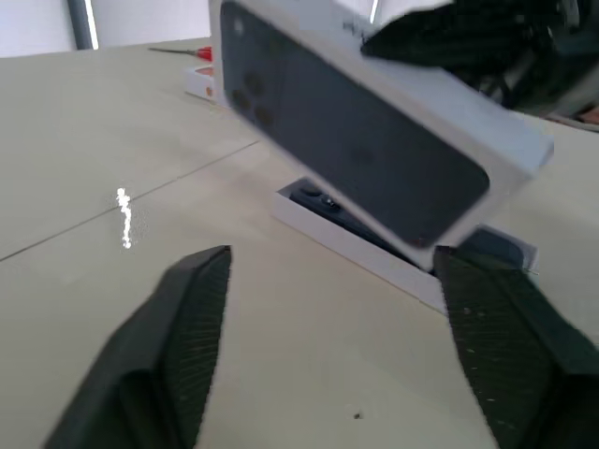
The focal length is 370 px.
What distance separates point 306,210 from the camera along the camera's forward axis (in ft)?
0.884

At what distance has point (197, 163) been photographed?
1.159ft

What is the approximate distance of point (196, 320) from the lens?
71 mm

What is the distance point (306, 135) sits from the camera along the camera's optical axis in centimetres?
21.3

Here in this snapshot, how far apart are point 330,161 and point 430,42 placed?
7.9cm

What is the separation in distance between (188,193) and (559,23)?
0.262 m

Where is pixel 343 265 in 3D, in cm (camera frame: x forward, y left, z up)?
(25.9, -3.1, -2.7)

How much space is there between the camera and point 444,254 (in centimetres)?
9.6

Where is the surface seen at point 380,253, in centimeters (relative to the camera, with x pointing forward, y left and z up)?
(24.4, -5.3, -1.8)

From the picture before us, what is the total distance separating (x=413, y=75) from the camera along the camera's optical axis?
16.7 centimetres

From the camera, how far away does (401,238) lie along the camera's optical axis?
21.6cm

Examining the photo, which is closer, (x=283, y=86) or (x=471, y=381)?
(x=471, y=381)

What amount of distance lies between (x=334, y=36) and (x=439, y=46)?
0.048m

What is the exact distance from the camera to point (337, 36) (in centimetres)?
17.2

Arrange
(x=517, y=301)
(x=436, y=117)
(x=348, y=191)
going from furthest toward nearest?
(x=348, y=191) → (x=436, y=117) → (x=517, y=301)

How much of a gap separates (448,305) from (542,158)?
105mm

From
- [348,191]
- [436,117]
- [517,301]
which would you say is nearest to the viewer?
[517,301]

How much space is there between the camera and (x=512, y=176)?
0.154 metres

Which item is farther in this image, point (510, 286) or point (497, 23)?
point (497, 23)

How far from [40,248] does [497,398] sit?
10.51 inches

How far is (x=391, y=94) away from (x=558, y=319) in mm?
126

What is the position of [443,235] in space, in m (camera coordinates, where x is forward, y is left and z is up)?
(0.192, -0.075, -0.005)

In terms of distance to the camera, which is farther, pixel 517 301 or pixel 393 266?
pixel 393 266
